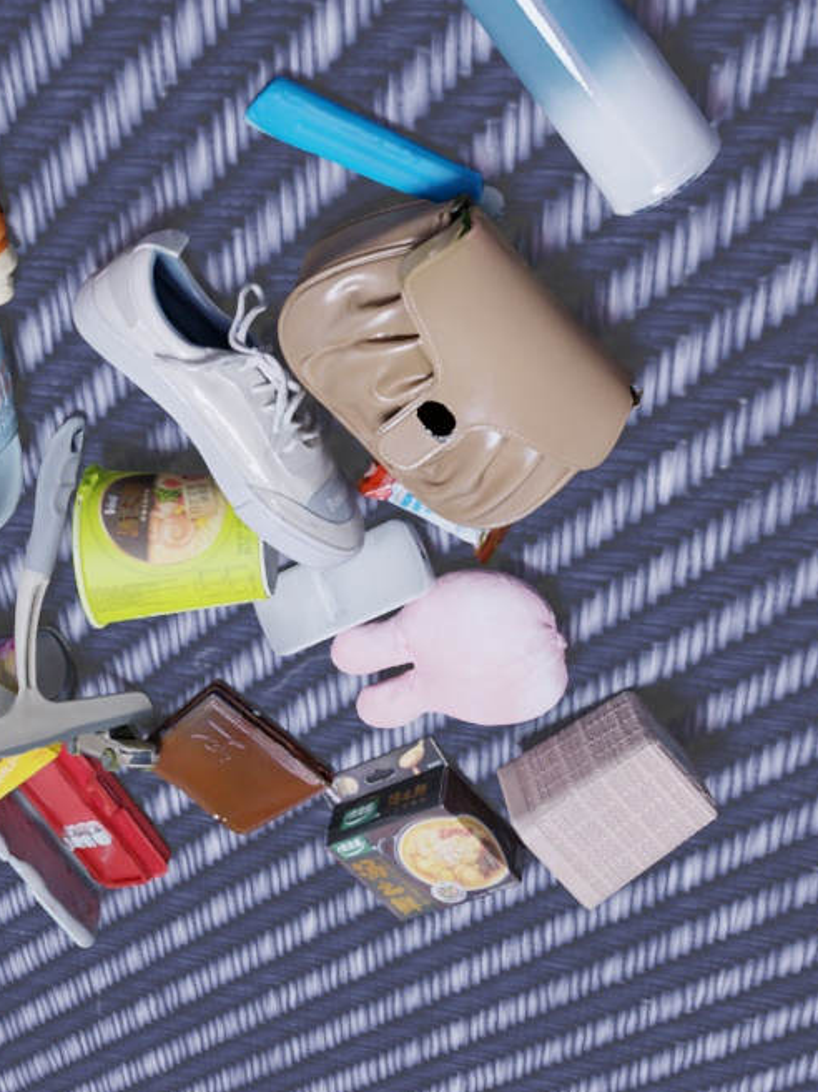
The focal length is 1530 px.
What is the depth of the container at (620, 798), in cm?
104.0
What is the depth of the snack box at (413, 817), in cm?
116.2
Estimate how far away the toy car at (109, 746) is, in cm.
117.5
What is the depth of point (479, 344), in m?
0.835
